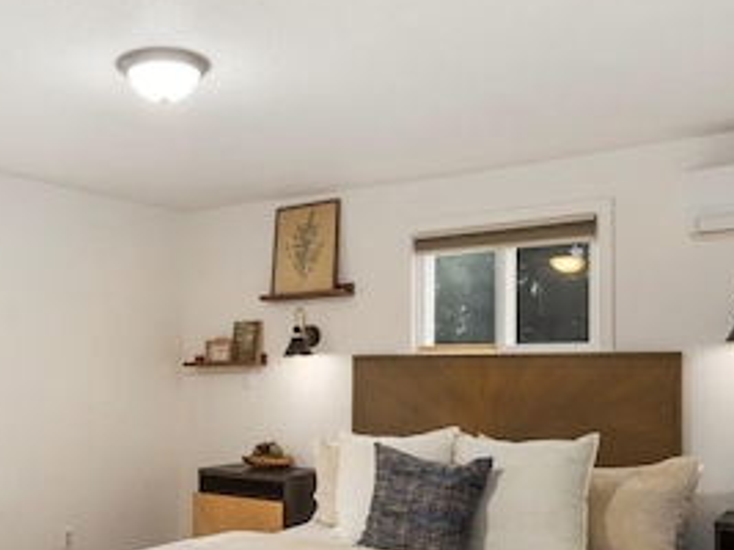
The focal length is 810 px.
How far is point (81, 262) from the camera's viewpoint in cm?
455

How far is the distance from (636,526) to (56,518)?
9.64ft

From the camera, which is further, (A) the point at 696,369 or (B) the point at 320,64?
(A) the point at 696,369

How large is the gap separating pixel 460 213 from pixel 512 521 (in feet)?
5.79

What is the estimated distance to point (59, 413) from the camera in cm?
431

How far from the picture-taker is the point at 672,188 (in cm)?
396

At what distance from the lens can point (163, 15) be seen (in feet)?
7.85

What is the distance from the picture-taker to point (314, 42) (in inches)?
106

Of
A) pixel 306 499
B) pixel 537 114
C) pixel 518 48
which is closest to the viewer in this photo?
pixel 518 48

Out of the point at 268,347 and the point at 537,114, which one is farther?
the point at 268,347

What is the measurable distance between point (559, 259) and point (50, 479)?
2921 mm

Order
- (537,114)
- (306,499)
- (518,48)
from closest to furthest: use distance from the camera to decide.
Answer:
1. (518,48)
2. (537,114)
3. (306,499)

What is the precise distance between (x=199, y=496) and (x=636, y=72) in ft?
9.76

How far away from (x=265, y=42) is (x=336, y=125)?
94cm

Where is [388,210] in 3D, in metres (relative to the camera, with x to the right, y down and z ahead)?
(0.09, -0.34, 4.62)

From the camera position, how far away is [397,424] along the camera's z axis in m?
4.34

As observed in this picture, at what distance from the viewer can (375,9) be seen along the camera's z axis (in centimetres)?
246

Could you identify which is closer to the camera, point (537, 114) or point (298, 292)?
point (537, 114)

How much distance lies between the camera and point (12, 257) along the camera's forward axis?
13.6 feet

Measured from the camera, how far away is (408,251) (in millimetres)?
4533

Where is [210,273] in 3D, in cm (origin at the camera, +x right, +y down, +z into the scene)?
(-103, 0, 520)

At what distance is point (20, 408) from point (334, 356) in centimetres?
178

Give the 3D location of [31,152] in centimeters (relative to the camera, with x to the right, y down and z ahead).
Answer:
(-162, -59, 377)
